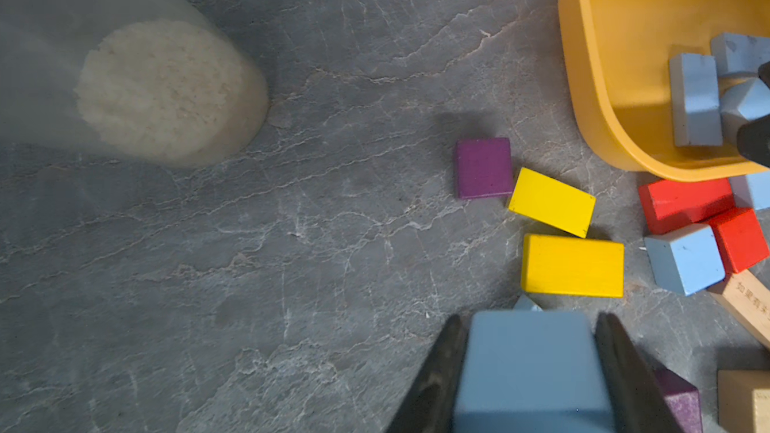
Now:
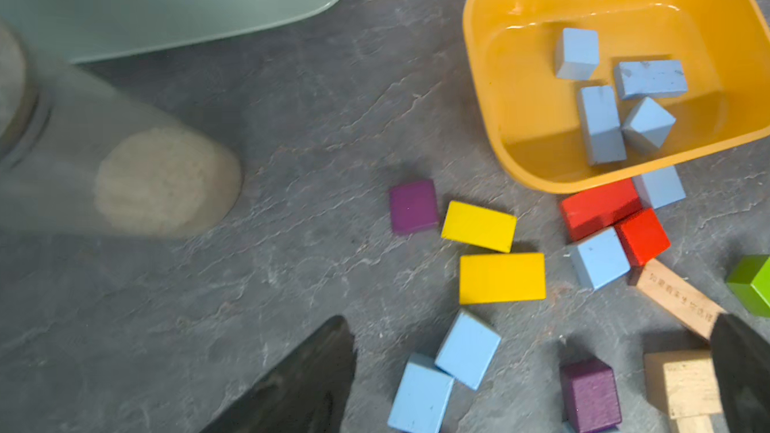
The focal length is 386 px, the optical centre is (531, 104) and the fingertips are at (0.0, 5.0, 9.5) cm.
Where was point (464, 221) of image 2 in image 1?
[536, 193]
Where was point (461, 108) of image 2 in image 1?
[536, 58]
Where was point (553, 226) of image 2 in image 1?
[630, 213]
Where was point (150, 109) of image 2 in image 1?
out of view
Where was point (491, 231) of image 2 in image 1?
[567, 210]
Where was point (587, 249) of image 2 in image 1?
[680, 248]
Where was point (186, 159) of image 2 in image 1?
[205, 67]
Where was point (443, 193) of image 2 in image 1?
[513, 156]
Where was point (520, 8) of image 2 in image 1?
out of view
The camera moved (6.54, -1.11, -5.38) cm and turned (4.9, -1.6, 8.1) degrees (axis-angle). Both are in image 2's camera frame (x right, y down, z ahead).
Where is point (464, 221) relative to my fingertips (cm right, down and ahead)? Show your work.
Match in image 1: (536, 193)
Lens distortion: small
Without the rotation = (536, 193) rotated by (-4.9, 1.6, -8.1) degrees = (562, 226)
Shift in x = 562 - 464 = 98 px
Pixels from centre = 562 - 531 = 31 px
Depth = (focal length · move right - pixels from centre · move ahead) / shift = (386 · 6.54 - 31 · (-5.38)) / 98 = (2524.44 - (-166.78)) / 98 = 2691.22 / 98 = 27.5 cm
Right of the camera ≈ -4.8 cm
Down from the camera ≈ 7.8 cm
Offset = (right, down, depth) - fingertips = (-4.8, 7.8, 27.5) - (0.0, 5.0, 9.5) = (-4.8, 2.8, 18.0) cm
Is that point where the fingertips would close? no
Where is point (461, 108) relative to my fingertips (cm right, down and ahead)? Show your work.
Match in image 1: (536, 58)
Lens distortion: small
Without the rotation = (536, 58) rotated by (-4.9, 1.6, -8.1) degrees = (543, 90)
Shift in x = 543 - 461 = 82 px
Pixels from centre = 543 - 531 = 12 px
Depth = (focal length · move right - pixels from centre · move ahead) / shift = (386 · 6.54 - 12 · (-5.38)) / 82 = (2524.44 - (-64.56)) / 82 = 2589 / 82 = 31.6 cm
Right of the camera = (x - centre x) · depth / focal length = (461 - 531) · 31.6 / 386 = -5.7 cm
Down from the camera = (y - centre y) · depth / focal length = (108 - 104) · 31.6 / 386 = 0.3 cm
Offset = (right, down, depth) - fingertips = (-5.7, 0.3, 31.6) - (0.0, 5.0, 9.5) = (-5.7, -4.7, 22.1) cm
Is that point where the fingertips would close? no
